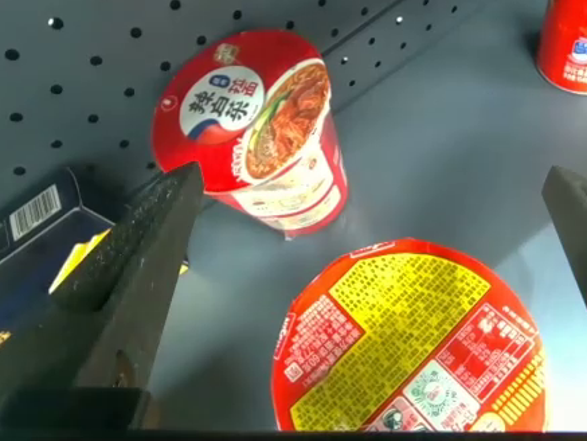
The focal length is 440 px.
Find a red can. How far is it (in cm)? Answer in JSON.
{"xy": [241, 116], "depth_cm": 23.2}
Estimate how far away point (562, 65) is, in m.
0.29
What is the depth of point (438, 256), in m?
0.17
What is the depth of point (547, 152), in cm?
29.0
